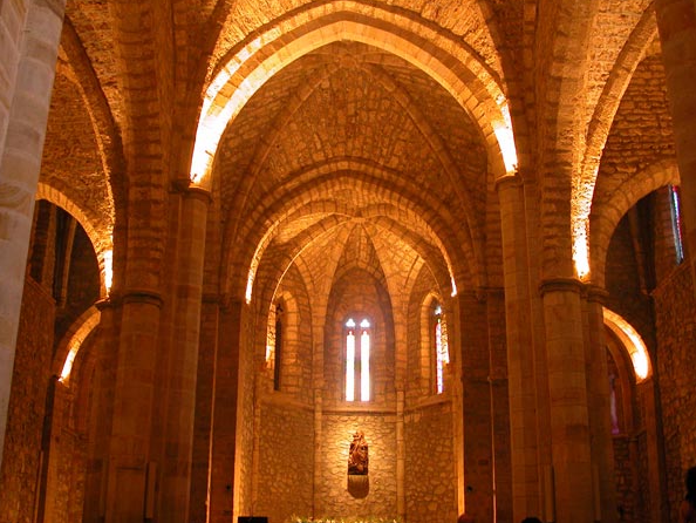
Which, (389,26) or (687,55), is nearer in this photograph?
(687,55)

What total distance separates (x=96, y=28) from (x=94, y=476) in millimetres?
6303

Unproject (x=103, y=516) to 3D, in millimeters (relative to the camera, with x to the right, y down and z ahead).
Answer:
(-3020, 3150, 10808)

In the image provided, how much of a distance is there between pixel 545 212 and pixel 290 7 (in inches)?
219

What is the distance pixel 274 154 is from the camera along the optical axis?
1902cm

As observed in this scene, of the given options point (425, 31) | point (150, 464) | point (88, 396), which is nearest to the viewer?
point (150, 464)

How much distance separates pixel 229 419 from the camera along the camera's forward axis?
18.0 m

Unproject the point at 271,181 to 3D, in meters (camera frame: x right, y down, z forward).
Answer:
(-1.72, -1.80, 19.56)

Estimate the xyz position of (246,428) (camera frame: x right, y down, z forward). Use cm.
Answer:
(-240, 394, 2066)

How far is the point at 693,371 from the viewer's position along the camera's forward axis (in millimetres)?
16119

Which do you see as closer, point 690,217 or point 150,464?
point 690,217

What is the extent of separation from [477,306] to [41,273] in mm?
9373

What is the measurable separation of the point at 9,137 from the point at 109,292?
279 inches

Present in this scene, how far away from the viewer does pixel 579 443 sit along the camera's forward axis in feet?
35.5

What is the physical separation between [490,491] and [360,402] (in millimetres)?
7808

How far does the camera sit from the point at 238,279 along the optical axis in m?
19.2

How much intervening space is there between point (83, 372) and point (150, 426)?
11191 mm

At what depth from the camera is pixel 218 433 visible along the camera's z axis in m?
18.0

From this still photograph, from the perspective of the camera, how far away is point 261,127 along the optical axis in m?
18.1

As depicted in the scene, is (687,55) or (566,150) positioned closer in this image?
(687,55)

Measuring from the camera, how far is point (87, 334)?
2121 centimetres

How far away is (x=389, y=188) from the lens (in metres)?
19.9

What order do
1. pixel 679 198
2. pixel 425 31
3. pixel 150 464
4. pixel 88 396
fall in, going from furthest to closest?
pixel 88 396 > pixel 679 198 > pixel 425 31 > pixel 150 464
